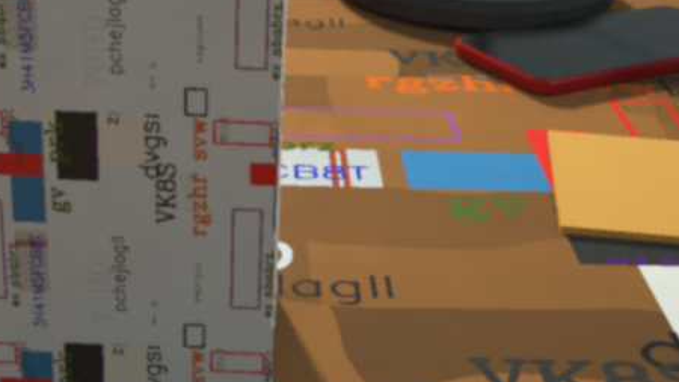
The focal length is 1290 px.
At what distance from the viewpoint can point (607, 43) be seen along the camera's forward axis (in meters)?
0.63

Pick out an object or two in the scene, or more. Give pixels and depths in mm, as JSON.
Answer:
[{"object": "tile", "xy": [678, 194], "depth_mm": 487}, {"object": "box", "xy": [86, 85], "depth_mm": 310}, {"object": "phone", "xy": [605, 50], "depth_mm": 621}]

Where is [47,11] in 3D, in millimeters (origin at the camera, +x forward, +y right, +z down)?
(302, -69, -42)

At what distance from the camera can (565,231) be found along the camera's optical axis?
0.46m

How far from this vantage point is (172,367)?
1.130ft

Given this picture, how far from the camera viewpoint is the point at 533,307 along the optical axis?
40.9 cm

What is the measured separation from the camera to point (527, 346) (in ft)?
1.27

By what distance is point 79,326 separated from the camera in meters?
0.34

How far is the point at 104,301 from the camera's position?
13.21 inches

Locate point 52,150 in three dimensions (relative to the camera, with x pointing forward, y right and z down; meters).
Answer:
(0.317, -0.071, -0.010)

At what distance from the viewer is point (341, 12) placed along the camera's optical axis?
0.68m
